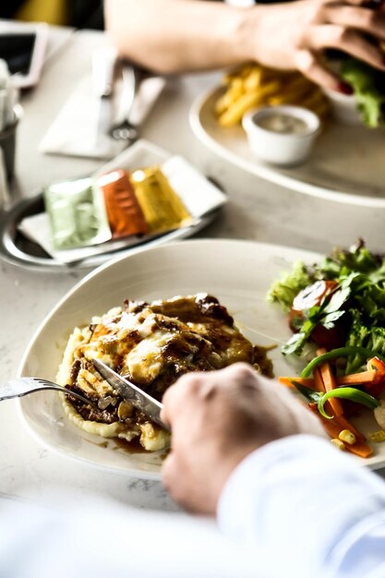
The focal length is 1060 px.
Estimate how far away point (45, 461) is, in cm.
80.9
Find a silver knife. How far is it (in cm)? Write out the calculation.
Pixel: (103, 87)
Endpoints: (103, 47), (103, 136)
Apparent size = 136 − 47 = 89 px
Physical size ≈ 9.9 cm
Depth = focal length × physical size ÷ apparent size = 1060 × 9.9 ÷ 89 = 117.9 cm
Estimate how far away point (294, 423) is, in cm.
69.5
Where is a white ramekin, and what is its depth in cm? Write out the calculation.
Pixel: (281, 140)
Endpoints: (246, 132), (316, 138)
Apparent size = √((316 − 246)² + (138 − 132)²) = 70 px
Physical size ≈ 7.1 cm
Depth = focal length × physical size ÷ apparent size = 1060 × 7.1 ÷ 70 = 107.5 cm
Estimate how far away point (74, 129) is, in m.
1.145
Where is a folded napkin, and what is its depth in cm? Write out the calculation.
Pixel: (181, 184)
Endpoints: (41, 245), (212, 184)
Apparent size = √((212 − 41)² + (245 − 184)²) = 182 px
Physical size ≈ 17.5 cm
Depth = focal length × physical size ÷ apparent size = 1060 × 17.5 ÷ 182 = 101.9 cm
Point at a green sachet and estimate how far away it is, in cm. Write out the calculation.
Pixel: (77, 214)
Endpoints: (64, 181), (89, 245)
Apparent size = √((89 − 64)² + (245 − 181)²) = 69 px
Physical size ≈ 6.4 cm
Depth = focal length × physical size ÷ apparent size = 1060 × 6.4 ÷ 69 = 98.3 cm
